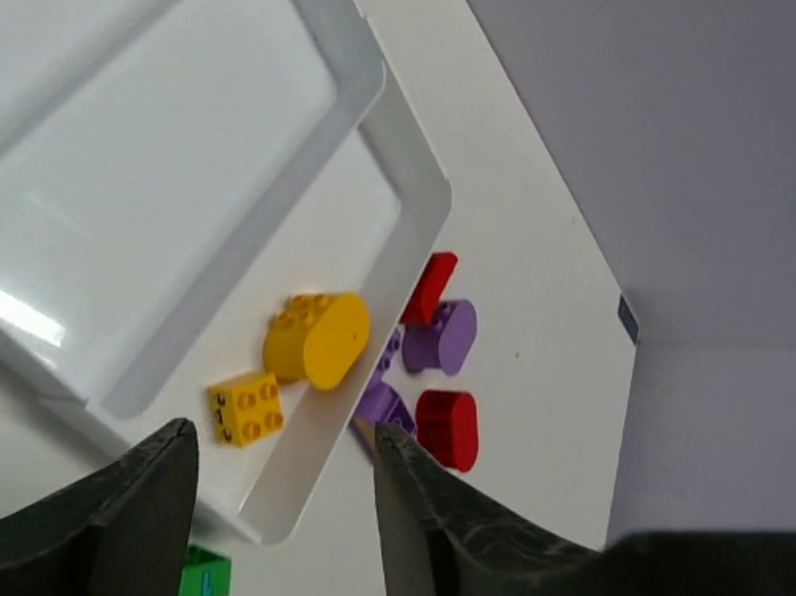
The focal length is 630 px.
[request] The green lego seen at column 207, row 577 lands on which side, left or right, if the image is flipped side-to-side?
[reply] Right.
[request] Which thirds line would the green lego seen at column 207, row 577 have to cross the centre of the frame to reach: right or left?
[reply] Right.
[request] In a top-to-bottom list of what's in the photo, would the green lego seen at column 207, row 577 be placed after the yellow lego seen at column 315, row 339?
[reply] Yes.
